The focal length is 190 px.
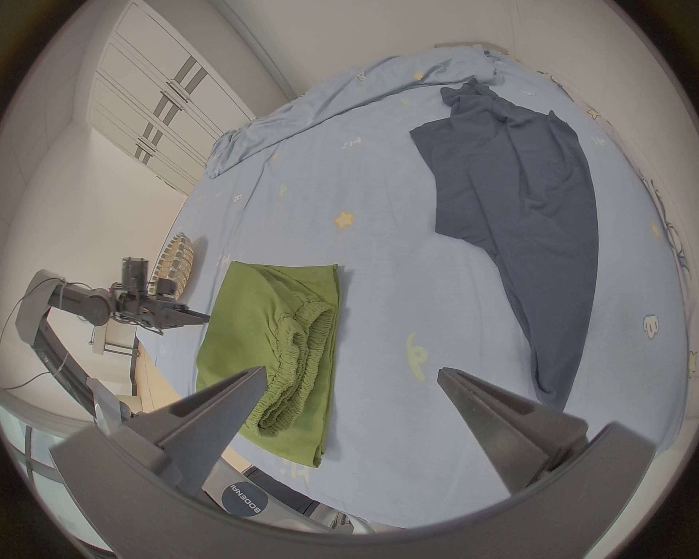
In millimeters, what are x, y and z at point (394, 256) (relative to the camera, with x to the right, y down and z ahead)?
(61, -32, 250)

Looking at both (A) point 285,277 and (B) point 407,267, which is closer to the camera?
(B) point 407,267

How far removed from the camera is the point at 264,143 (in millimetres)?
629

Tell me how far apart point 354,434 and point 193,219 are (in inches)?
40.09

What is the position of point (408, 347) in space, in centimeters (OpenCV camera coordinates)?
(6.8, 7.6, 20.2)

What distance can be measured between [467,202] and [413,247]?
103 millimetres

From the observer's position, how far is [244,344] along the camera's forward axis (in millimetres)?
241

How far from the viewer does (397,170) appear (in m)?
0.304

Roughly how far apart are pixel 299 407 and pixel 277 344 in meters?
0.081

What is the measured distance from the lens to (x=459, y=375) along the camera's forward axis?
7.4 cm

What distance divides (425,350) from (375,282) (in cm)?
10.4

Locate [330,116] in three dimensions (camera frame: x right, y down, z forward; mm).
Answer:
(-61, -537, 497)

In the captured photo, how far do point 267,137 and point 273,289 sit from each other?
0.739 metres

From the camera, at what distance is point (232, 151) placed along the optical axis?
748mm

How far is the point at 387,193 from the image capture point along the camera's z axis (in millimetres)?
294

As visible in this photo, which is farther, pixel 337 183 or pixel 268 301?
pixel 337 183

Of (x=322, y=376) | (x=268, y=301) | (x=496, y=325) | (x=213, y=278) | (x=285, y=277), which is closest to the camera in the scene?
(x=496, y=325)

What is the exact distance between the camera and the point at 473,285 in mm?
195

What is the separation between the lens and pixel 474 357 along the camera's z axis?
16.9 cm

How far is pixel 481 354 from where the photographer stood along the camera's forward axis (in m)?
0.167

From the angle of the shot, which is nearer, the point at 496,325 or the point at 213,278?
the point at 496,325

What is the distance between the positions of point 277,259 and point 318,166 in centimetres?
24.9

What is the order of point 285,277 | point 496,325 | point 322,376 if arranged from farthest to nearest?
point 285,277 → point 322,376 → point 496,325
